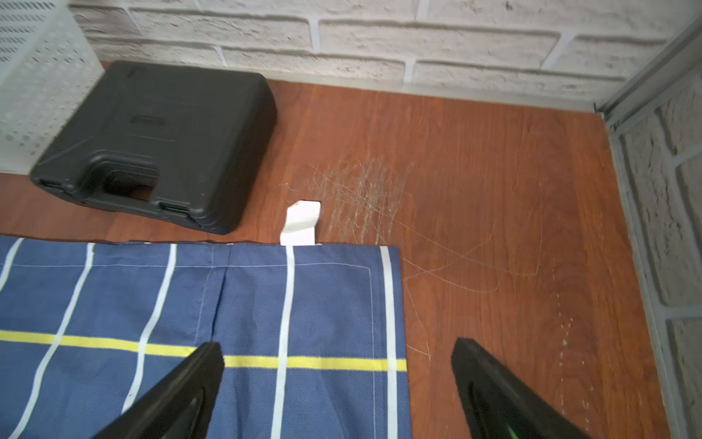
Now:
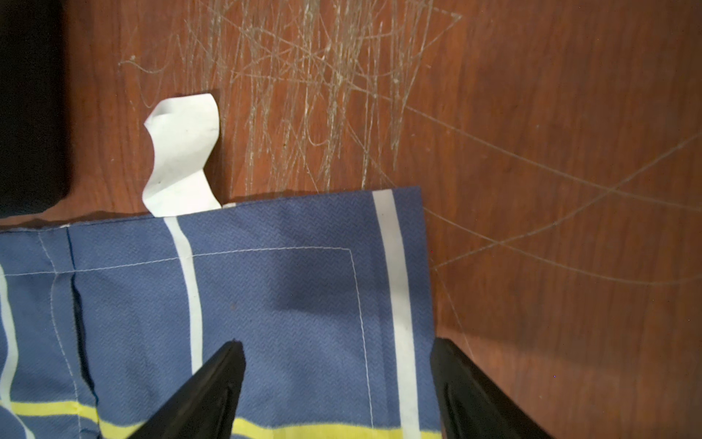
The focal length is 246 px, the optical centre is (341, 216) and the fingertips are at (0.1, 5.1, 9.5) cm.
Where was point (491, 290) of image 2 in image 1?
[425, 290]
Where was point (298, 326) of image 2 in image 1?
[342, 301]
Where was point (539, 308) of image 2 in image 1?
[444, 299]
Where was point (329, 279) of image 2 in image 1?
[359, 279]
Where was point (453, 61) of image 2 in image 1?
[409, 208]
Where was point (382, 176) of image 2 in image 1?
[383, 242]
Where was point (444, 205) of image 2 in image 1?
[407, 255]
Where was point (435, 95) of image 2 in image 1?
[403, 217]
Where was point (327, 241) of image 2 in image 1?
[360, 263]
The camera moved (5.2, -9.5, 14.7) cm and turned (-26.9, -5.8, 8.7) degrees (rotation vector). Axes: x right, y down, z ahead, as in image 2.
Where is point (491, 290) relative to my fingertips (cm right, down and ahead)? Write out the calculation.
In image 1: (425, 290)
Lens distortion: small
Without the rotation = (425, 290) rotated by (26.9, 5.8, -8.7) degrees = (454, 157)
Disparity in y = 157 − 290 = -133 px
Pixels from centre = 157 − 216 = -59 px
Depth = (focal length × move down − pixels from centre × move ahead) / disparity = (246 × (-9.5) − (-59) × 14.7) / (-133) = (-2337 − (-867.3)) / (-133) = -1469.7 / (-133) = 11.1 cm
Right of the camera ≈ 6.8 cm
Down from the camera ≈ 3.1 cm
From the fingertips = (right, down, depth) − fingertips = (6.8, 3.1, 11.1) − (0.1, 5.1, 9.5) = (6.7, -2.0, 1.6) cm
Is that point where the fingertips would close? no
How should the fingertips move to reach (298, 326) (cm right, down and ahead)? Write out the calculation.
In image 1: (342, 301)
Lens distortion: small
Without the rotation = (342, 301) rotated by (26.9, 5.8, -8.7) degrees = (370, 180)
Disparity in y = 180 − 326 = -146 px
Pixels from centre = 180 − 216 = -36 px
Depth = (focal length × move down − pixels from centre × move ahead) / disparity = (246 × (-9.5) − (-36) × 14.7) / (-146) = (-2337 − (-529.2)) / (-146) = -1807.8 / (-146) = 12.4 cm
Right of the camera ≈ -2.1 cm
Down from the camera ≈ 5.2 cm
From the fingertips = (right, down, depth) − fingertips = (-2.1, 5.2, 12.4) − (0.1, 5.1, 9.5) = (-2.2, 0.1, 2.9) cm
Is that point where the fingertips would close? no
